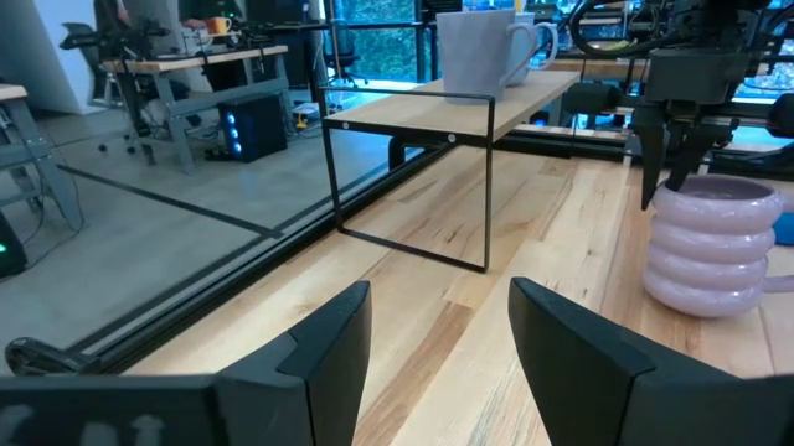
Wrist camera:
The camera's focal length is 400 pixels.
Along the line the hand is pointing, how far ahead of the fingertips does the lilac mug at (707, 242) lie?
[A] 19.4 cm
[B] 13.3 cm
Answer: A
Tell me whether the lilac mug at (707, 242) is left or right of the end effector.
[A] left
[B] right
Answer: B
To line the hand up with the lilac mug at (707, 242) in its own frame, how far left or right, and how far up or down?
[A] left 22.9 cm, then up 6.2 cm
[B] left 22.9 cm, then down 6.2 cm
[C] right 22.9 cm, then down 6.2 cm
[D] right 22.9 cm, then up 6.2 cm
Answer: C
